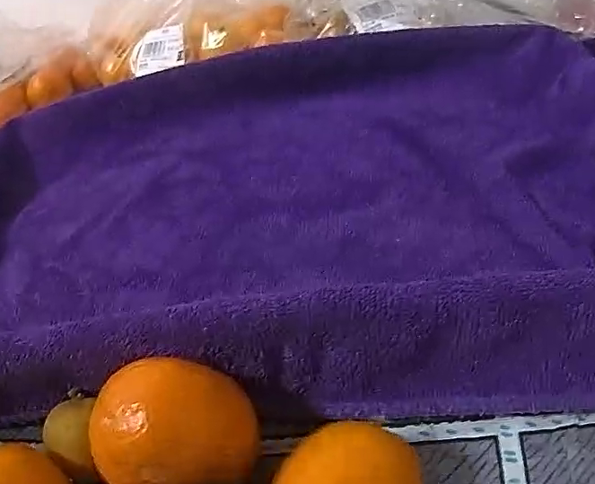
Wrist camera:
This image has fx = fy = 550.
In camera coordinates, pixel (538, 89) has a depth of 9.6 in.
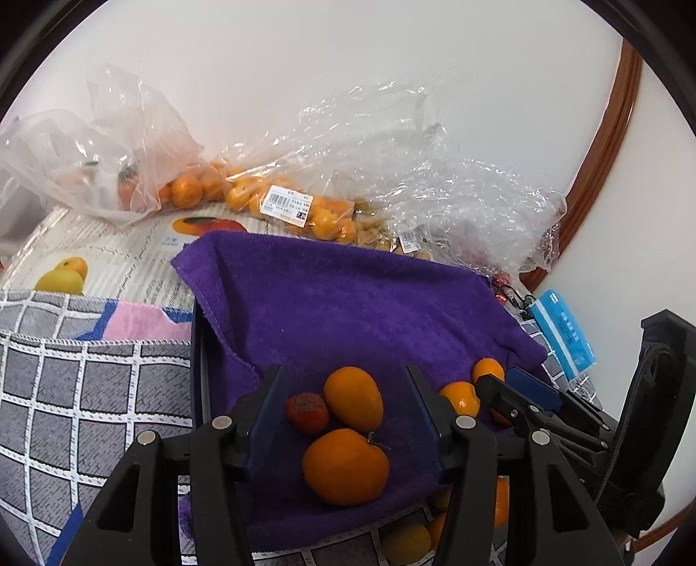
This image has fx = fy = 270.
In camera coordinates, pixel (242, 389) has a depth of 5.6 in.
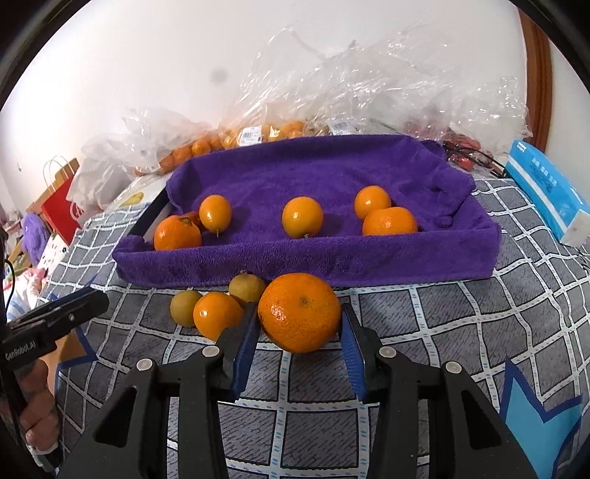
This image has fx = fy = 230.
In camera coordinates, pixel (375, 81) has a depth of 9.7 in.
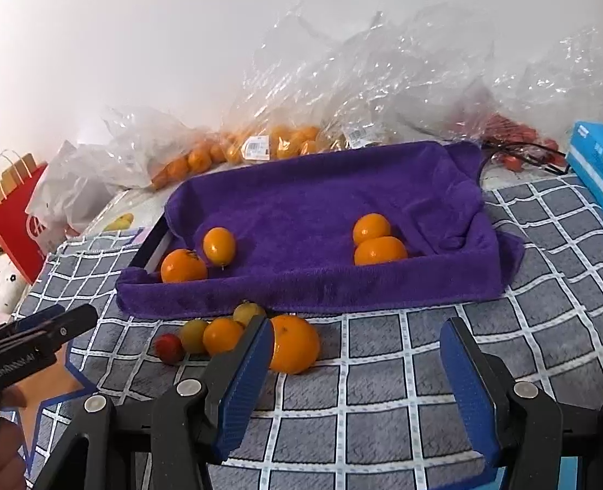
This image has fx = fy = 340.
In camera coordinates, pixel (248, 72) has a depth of 18.1 in.
